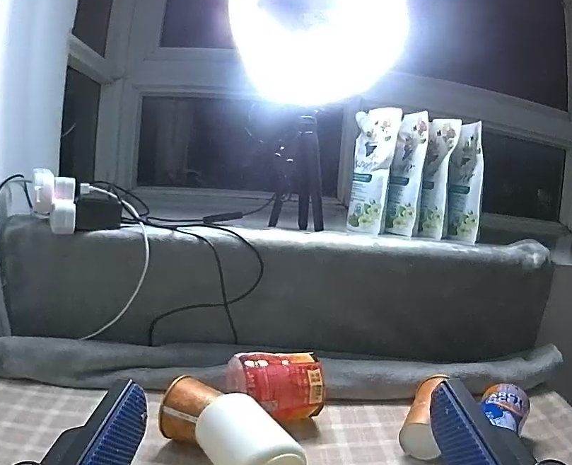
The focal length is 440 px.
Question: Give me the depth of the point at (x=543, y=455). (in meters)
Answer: 0.387

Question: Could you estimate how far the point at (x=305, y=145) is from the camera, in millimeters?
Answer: 634

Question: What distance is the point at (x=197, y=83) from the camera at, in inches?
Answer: 48.0

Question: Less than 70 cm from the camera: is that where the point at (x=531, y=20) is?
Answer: no

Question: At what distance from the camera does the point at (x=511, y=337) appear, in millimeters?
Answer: 597

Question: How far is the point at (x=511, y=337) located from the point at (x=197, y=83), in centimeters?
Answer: 105.7

